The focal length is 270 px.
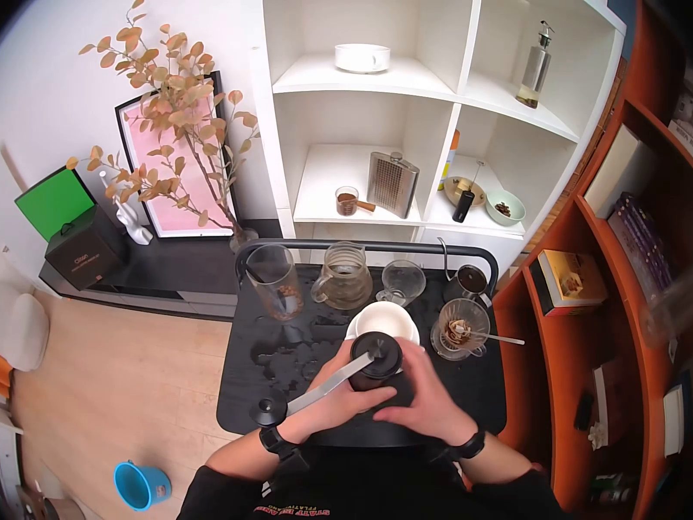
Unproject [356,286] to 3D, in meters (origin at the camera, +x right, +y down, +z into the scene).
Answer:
(0.021, 0.055, 0.549)

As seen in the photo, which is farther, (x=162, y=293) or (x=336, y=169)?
(x=162, y=293)

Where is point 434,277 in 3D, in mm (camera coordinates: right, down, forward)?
(207, 38, 599)

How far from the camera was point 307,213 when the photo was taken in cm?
70.0

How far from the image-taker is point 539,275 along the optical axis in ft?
2.211

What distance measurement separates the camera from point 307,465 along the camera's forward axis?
25.1cm

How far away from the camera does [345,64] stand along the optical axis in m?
0.428

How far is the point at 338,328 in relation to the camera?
1.744 ft

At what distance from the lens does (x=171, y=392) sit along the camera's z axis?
105.9 cm

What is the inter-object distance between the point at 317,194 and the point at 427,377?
1.971 feet

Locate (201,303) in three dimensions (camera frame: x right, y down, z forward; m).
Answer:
(-0.704, 0.206, 1.147)

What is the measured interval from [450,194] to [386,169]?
0.225 meters

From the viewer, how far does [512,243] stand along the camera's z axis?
2.354 feet

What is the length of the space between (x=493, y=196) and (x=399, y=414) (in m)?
0.683

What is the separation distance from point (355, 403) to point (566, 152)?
0.740 metres

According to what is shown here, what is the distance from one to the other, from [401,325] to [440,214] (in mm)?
383

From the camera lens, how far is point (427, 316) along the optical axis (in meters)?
0.551

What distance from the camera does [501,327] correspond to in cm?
90.8

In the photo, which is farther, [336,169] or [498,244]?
[336,169]

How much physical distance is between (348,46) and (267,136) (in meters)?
0.254
